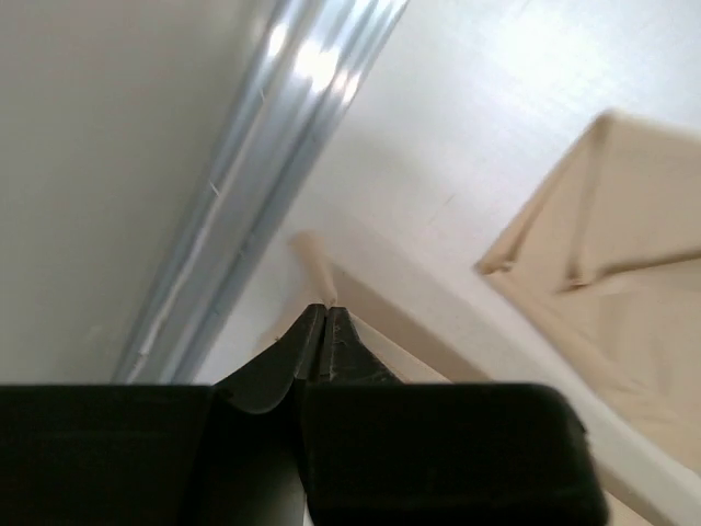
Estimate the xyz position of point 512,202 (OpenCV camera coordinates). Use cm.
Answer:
(8.8, -3.4, 22.2)

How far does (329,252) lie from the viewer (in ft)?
0.820

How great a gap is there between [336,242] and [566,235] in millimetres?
123

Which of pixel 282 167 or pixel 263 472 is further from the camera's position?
pixel 282 167

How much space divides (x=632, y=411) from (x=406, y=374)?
13.6 cm

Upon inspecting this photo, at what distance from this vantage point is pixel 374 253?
0.806 ft

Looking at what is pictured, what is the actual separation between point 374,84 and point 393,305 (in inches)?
4.80

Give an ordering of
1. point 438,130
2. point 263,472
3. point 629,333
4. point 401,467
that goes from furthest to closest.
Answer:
point 629,333 → point 438,130 → point 263,472 → point 401,467

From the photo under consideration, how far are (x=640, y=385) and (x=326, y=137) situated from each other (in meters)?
0.229

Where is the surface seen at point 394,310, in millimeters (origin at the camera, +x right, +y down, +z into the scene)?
(31, 26, 257)

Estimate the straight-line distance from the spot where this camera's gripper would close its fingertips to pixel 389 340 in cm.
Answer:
12.4

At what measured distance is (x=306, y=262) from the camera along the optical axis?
25.5 cm

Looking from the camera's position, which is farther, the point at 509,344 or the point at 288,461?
the point at 509,344

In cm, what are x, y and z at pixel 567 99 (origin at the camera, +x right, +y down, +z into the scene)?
(10.6, -7.9, 20.0)

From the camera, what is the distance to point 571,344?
0.246m

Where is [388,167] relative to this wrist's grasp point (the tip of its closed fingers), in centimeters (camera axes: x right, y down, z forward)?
(3.0, -6.9, 7.7)

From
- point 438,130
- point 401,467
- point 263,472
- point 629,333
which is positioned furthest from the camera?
point 629,333

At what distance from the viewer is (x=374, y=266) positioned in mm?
249

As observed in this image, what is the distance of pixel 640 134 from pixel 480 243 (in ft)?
0.292

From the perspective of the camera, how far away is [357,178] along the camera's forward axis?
9.10 inches

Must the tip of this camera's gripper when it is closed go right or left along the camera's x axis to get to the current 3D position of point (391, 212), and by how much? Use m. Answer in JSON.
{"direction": "right", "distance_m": 0.032}

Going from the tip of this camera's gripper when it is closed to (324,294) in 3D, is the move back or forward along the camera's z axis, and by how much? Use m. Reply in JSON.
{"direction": "forward", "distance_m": 0.109}

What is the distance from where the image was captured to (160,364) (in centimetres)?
34.8

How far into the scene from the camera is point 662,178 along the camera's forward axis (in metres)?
0.206

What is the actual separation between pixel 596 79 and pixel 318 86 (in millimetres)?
132

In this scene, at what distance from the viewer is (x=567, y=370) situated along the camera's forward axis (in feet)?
0.832

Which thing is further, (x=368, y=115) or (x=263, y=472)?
(x=368, y=115)
